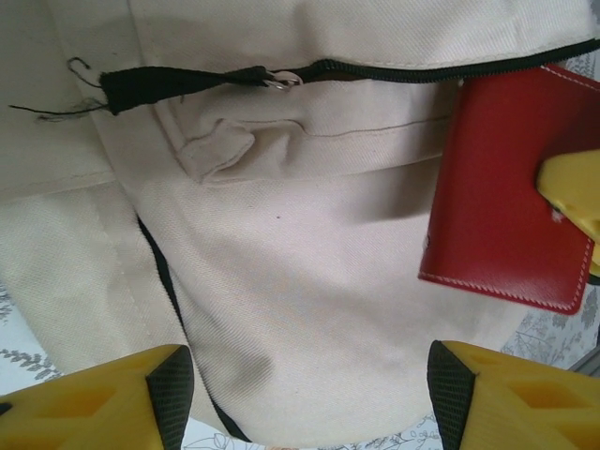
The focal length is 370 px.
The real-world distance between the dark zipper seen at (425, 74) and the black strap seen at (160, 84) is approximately 9.4 centimetres.
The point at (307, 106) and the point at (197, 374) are 12.3 centimetres apart.
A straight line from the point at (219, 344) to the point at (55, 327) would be 6.5 centimetres long.
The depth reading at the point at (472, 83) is 15.0 centimetres.
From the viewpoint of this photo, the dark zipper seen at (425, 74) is 13.6 centimetres away.
